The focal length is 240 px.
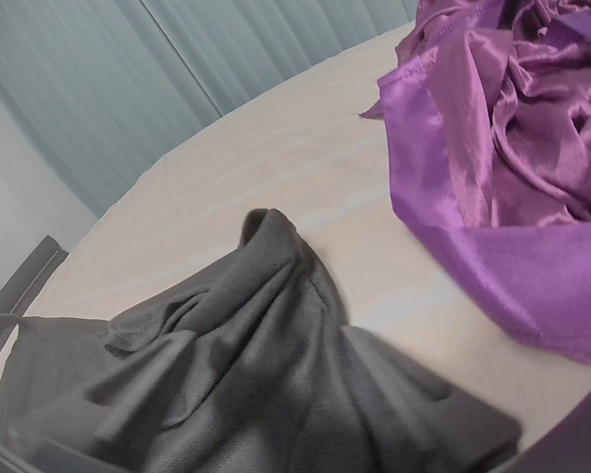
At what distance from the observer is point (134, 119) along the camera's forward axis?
1.223 m

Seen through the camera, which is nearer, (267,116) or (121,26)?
(267,116)

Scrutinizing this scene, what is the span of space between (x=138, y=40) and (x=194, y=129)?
0.653 m

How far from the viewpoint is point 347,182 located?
0.170m

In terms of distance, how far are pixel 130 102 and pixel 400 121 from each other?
1.702 m

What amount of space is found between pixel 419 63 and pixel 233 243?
0.176 m

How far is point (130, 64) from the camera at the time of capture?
3.214ft

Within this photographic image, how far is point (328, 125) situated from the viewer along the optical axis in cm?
26.8

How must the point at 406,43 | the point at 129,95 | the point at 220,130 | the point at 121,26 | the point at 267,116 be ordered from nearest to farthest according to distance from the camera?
the point at 406,43 < the point at 267,116 < the point at 220,130 < the point at 121,26 < the point at 129,95

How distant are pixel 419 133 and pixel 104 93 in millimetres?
1838

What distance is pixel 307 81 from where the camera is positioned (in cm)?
58.7

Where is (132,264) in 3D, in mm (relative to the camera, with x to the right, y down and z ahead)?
(-198, 39, 251)

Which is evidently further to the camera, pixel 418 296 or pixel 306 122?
pixel 306 122

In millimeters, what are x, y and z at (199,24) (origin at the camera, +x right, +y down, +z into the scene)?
(-472, -1108, 884)

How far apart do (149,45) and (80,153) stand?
1.109 m

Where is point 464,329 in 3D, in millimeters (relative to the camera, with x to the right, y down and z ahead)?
(62, 34, 76)

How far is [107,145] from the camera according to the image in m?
1.336

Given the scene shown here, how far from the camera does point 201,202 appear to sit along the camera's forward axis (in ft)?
0.934

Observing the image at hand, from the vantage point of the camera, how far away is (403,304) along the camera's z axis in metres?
0.094

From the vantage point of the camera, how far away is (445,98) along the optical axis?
87 mm

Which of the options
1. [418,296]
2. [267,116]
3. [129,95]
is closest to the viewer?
[418,296]

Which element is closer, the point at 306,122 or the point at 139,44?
the point at 306,122

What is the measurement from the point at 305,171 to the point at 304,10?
125.0cm
